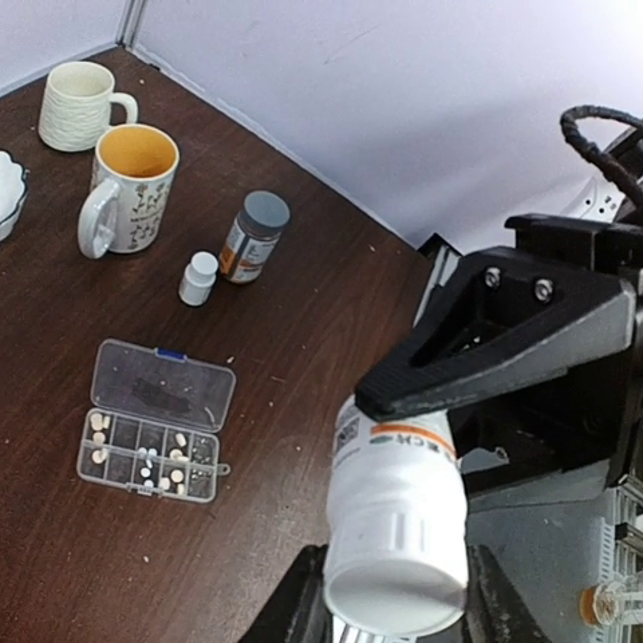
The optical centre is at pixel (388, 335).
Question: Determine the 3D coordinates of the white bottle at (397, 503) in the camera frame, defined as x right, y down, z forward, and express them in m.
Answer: (0.001, 0.033, 0.084)

